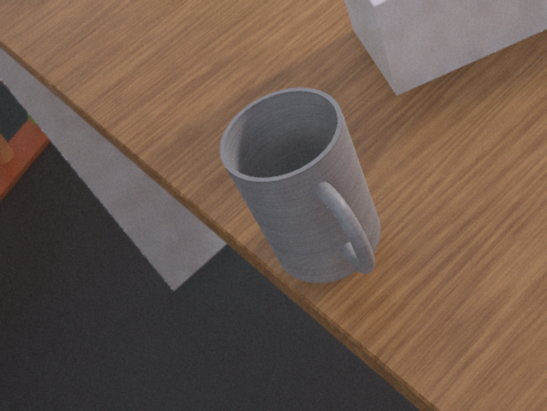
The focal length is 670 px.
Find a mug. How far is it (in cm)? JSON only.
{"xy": [302, 193], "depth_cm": 38.6}
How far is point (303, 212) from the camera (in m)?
0.398
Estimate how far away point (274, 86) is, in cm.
60.7
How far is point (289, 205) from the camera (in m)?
0.392
